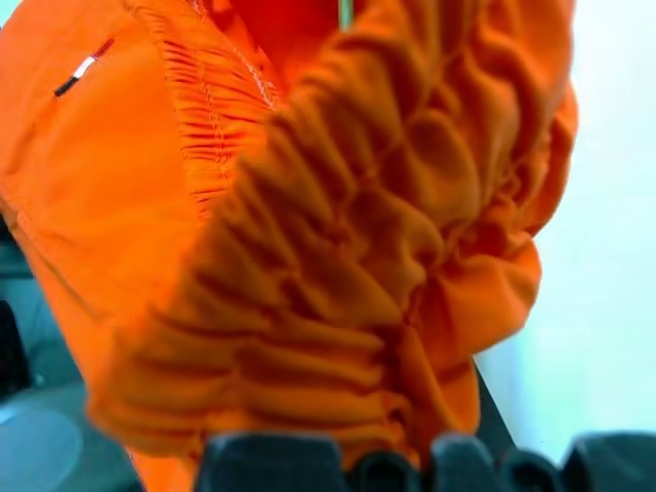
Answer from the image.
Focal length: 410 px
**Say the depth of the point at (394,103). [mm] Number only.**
112

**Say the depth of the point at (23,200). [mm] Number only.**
166

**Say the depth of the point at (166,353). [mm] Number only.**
109

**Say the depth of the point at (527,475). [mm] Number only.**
53

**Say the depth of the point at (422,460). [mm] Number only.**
115

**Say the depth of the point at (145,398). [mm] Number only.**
110

